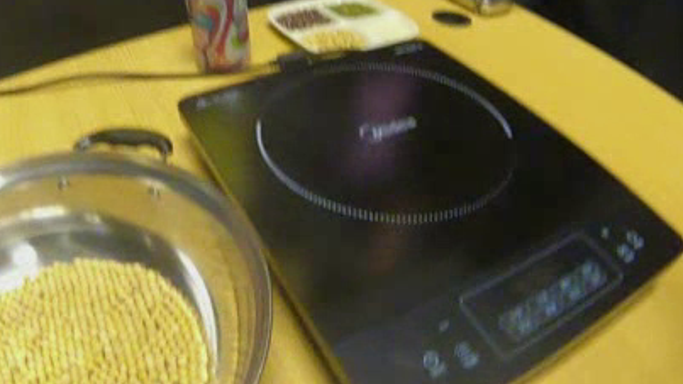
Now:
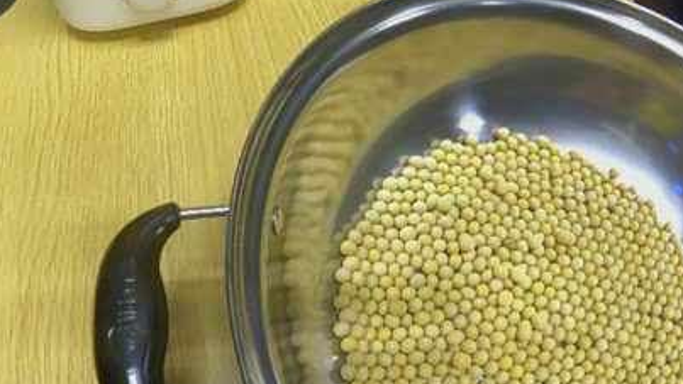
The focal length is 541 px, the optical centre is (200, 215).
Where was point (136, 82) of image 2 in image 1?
out of view
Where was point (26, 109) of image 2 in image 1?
out of view
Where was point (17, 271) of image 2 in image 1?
out of view
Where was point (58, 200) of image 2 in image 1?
out of view
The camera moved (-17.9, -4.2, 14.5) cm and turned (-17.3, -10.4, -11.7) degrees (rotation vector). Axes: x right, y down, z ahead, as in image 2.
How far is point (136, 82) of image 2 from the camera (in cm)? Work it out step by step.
In image 1: out of view, so can't triangulate
Depth ≈ 28.9 cm
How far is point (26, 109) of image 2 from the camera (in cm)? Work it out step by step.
In image 1: out of view, so can't triangulate
Depth ≈ 29.2 cm
